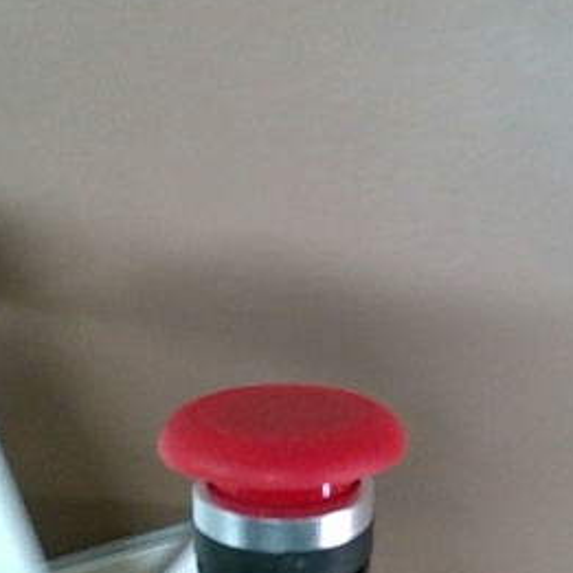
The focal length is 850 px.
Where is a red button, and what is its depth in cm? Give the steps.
Pixel: (275, 448)
Edges: (159, 450), (402, 450)
Span in pixels = 402 - 159 = 243 px
Actual span ≈ 3.9 cm
Depth = focal length * actual span / span in pixels = 850 * 3.9 / 243 = 13.6 cm
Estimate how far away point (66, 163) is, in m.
0.408
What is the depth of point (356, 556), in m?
0.135
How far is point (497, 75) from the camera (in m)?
0.371
